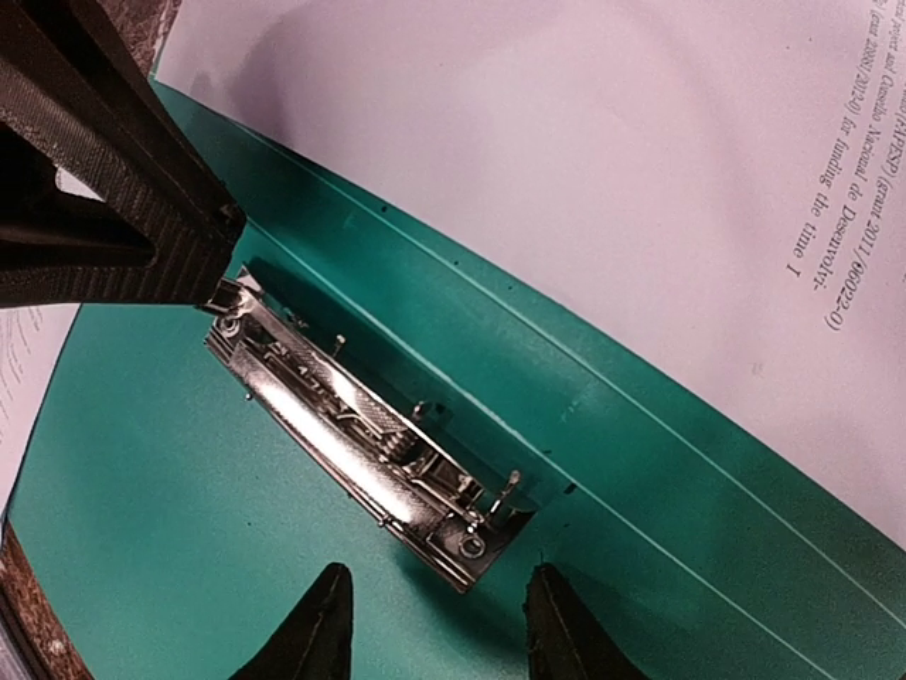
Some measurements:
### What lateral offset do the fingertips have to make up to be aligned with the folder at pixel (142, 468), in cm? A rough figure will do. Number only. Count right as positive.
-10

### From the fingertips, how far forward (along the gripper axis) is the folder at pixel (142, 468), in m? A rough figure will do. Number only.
0.04

